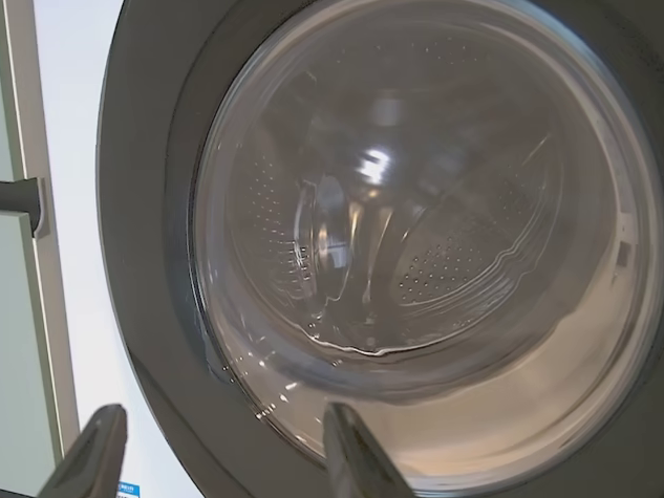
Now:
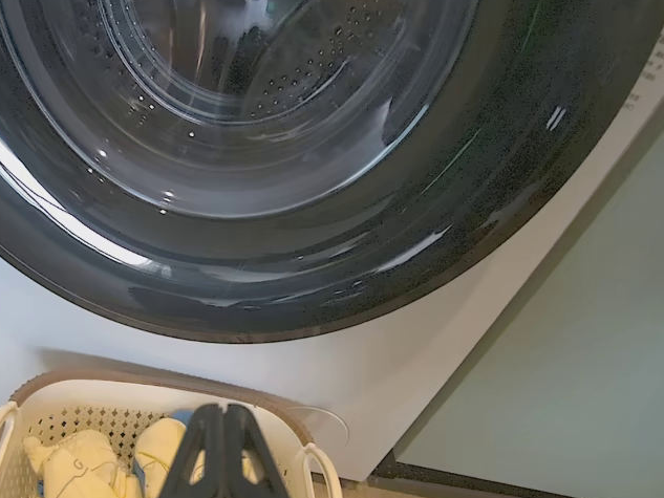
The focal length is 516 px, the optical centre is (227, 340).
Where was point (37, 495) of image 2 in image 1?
out of view
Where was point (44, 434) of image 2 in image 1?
out of view
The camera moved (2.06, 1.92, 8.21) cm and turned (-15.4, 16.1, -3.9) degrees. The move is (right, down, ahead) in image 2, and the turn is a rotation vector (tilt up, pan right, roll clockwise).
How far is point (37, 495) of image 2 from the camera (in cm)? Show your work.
Match in image 1: out of view, so can't triangulate
Estimated depth ≈ 50.5 cm
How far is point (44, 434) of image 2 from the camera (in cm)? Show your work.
Match in image 1: out of view, so can't triangulate
Estimated depth ≈ 51.8 cm
